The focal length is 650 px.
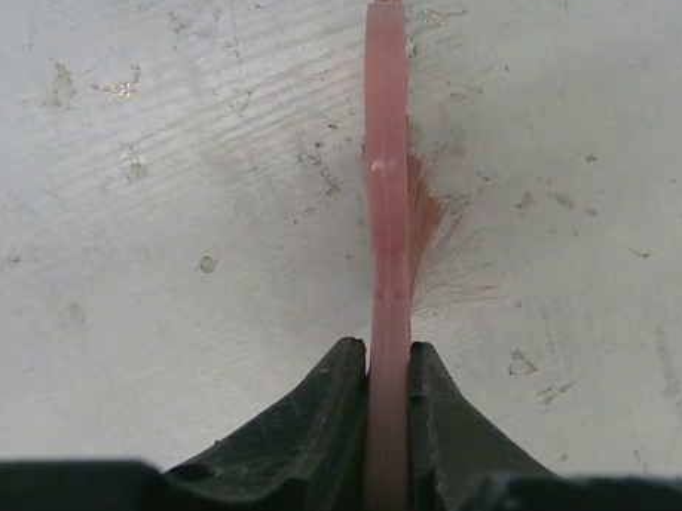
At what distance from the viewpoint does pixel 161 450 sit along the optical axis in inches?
11.46

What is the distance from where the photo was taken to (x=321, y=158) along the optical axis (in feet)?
0.87

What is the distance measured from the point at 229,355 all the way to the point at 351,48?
138 mm

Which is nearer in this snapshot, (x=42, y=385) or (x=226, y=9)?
(x=226, y=9)

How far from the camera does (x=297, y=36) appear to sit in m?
0.26

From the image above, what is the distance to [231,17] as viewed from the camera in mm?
257

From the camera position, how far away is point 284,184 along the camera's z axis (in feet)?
0.88

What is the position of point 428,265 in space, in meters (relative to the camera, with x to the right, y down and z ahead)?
(0.038, 0.004, 0.275)

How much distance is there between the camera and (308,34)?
257 millimetres

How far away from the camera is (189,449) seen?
0.29 metres

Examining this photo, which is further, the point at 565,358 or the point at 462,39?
the point at 565,358

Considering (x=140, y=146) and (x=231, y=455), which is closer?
(x=231, y=455)

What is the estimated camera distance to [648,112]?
0.26m

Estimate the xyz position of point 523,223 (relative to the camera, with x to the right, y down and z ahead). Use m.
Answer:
(0.078, -0.014, 0.269)

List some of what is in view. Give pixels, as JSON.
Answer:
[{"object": "pink hand brush", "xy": [388, 168]}]

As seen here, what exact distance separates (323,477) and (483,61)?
0.21 meters

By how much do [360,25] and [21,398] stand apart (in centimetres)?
21.1

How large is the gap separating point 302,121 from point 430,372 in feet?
0.55
